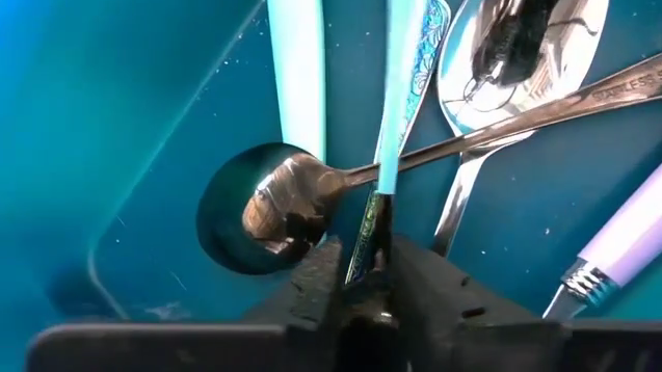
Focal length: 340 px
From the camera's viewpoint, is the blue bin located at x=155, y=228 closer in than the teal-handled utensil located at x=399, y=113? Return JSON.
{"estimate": false}
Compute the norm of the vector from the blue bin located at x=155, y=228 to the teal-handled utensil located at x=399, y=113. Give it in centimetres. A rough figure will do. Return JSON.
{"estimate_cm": 12}
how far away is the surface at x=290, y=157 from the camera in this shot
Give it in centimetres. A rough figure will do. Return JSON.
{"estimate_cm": 12}
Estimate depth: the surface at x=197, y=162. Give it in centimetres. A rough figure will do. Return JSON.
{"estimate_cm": 15}
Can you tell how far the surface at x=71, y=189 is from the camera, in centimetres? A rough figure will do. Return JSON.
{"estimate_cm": 13}
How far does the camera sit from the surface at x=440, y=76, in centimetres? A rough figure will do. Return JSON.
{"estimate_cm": 11}
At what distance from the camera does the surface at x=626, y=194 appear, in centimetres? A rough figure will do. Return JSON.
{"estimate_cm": 10}
